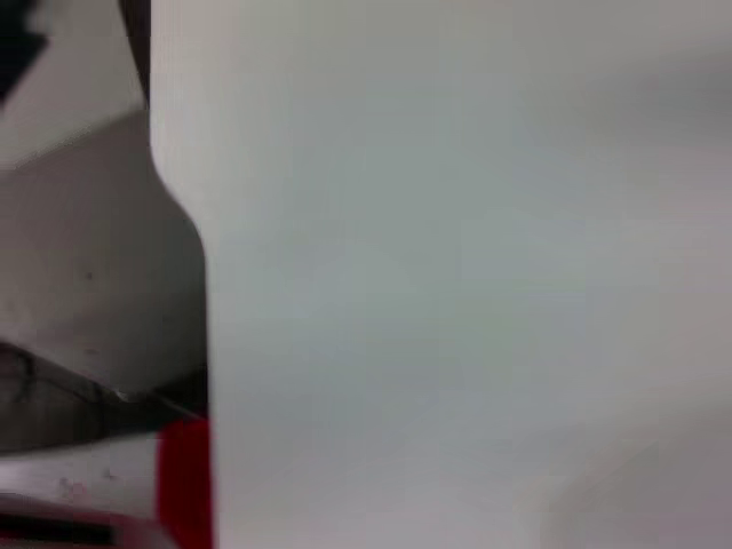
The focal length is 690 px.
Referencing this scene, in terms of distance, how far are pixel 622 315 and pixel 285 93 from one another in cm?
16.7

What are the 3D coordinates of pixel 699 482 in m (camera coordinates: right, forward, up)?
(0.100, 0.215, -0.063)

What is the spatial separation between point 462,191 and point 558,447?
100 millimetres

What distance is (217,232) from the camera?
0.29m

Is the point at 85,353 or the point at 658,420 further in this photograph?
the point at 85,353

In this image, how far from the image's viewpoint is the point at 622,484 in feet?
0.72

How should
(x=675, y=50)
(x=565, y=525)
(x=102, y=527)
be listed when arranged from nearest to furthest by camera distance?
(x=565, y=525), (x=675, y=50), (x=102, y=527)

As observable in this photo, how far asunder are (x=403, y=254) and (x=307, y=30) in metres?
0.12

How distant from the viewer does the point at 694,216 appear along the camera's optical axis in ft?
0.79

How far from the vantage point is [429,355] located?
0.25m

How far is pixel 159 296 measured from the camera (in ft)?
2.87

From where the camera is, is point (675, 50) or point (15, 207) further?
point (15, 207)

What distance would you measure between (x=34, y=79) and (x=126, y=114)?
0.341ft

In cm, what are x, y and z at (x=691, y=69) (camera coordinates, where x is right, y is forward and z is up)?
(11.8, 26.0, 7.7)

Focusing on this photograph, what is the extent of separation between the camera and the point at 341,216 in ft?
0.90

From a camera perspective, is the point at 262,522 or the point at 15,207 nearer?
the point at 262,522

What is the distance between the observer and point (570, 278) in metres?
0.24

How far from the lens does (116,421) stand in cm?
115.7

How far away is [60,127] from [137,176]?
84 millimetres

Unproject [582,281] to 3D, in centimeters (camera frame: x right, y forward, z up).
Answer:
(7.3, 24.4, -0.2)

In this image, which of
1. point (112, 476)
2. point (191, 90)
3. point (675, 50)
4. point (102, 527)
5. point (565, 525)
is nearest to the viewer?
point (565, 525)

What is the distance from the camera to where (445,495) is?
0.23 metres
